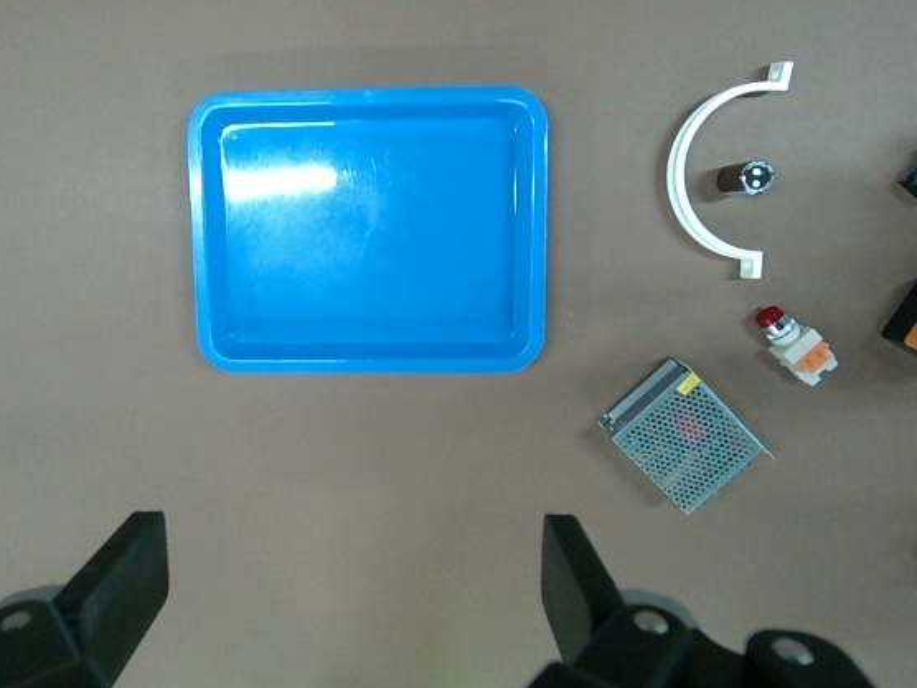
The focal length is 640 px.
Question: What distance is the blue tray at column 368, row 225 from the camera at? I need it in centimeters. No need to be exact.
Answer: 62 cm.

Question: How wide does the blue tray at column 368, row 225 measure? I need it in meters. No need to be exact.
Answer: 0.33 m.

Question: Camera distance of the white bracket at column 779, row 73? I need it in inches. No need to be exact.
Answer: 22 in.

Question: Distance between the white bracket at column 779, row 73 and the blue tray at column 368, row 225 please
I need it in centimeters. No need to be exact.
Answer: 40 cm.

